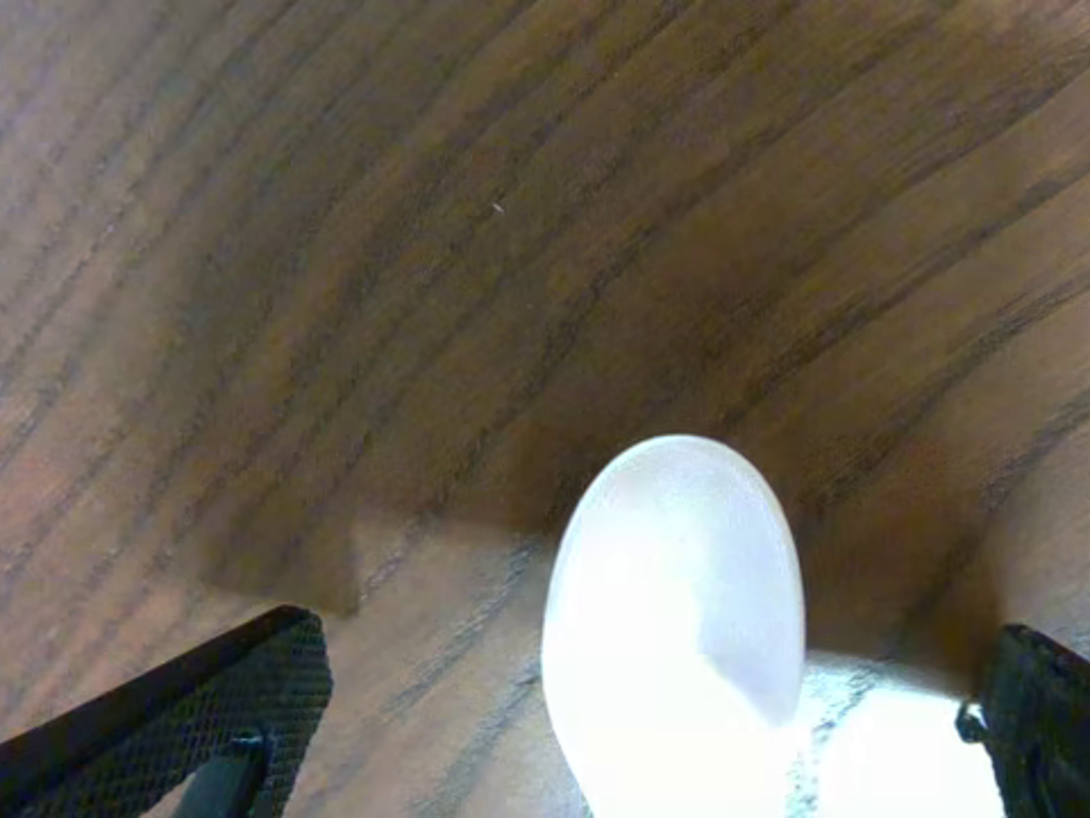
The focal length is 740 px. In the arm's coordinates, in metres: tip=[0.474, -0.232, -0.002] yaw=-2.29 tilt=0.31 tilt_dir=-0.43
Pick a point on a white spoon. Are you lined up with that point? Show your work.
White spoon: pixel (677, 603)
Spot straight below the gripper: (646, 671)
Error right in the image ≈ 0.004 m
Error up in the image ≈ 0.009 m
Image right, in the arm's axes = (cos(yaw), sin(yaw)) = (cos(-2.29), sin(-2.29)) = (-0.659, -0.752)
Image up, in the arm's axes = (-sin(yaw), cos(yaw)) = (0.752, -0.659)
Move = error right × image right + error up × image up = 0.004 × (-0.659, -0.752) + 0.009 × (0.752, -0.659) = (0.004, -0.009) m
New position = tip + move = (0.474, -0.232) + (0.004, -0.009) = (0.478, -0.241) m
Distance to move = √(0.004² + (-0.009)²) = 0.010 m
Lined up (within 0.02 m)? 0.010 < 0.02, so yes
